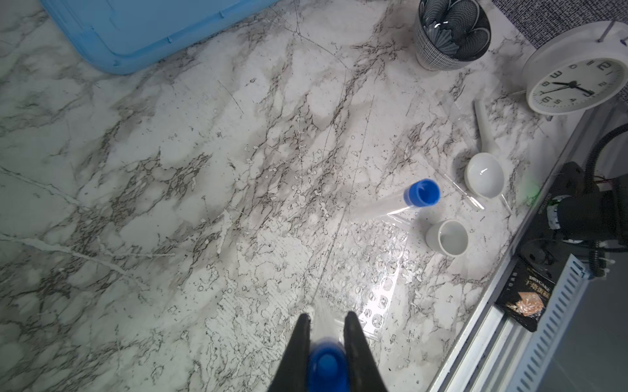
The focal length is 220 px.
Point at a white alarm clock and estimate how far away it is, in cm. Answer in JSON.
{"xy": [576, 71], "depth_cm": 30.7}
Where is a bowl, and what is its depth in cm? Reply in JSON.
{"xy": [485, 178], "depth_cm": 32.2}
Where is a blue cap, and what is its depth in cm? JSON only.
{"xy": [422, 195], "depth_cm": 13.3}
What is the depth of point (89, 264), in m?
0.229
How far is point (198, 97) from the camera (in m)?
0.279
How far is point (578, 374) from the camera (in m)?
0.311
